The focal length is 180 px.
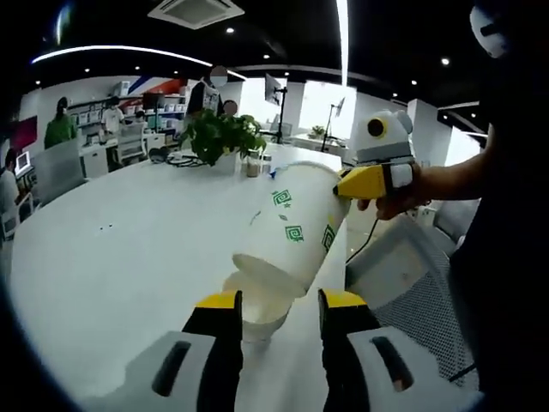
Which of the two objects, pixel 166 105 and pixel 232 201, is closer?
pixel 232 201

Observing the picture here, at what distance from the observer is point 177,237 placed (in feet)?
1.206

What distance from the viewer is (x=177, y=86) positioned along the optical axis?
428.8 cm

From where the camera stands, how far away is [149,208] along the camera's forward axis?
1.484 ft

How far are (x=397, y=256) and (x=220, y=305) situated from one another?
32.4 cm

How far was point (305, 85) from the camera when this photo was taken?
189.75 inches

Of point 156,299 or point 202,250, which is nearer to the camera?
point 156,299

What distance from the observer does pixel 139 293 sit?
0.214 metres

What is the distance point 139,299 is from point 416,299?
0.444 metres

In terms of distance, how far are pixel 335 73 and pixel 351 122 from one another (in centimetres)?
156.6

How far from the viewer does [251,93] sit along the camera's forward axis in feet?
16.676

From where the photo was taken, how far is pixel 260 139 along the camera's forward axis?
2.552ft

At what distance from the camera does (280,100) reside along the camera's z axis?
2.124 meters

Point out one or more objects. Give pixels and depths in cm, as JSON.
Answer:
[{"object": "tilted paper cup", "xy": [292, 230], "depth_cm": 12.5}, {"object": "white worktop", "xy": [129, 257], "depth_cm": 27.2}, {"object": "potted plant", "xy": [220, 137], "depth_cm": 66.7}]

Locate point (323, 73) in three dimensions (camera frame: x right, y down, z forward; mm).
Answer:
(1313, -3868, 4173)

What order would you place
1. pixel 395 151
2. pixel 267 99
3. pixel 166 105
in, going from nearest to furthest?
pixel 395 151 < pixel 267 99 < pixel 166 105

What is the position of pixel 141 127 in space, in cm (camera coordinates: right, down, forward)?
(-210.3, -119.4, 199.7)

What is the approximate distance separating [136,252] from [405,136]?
0.512 meters
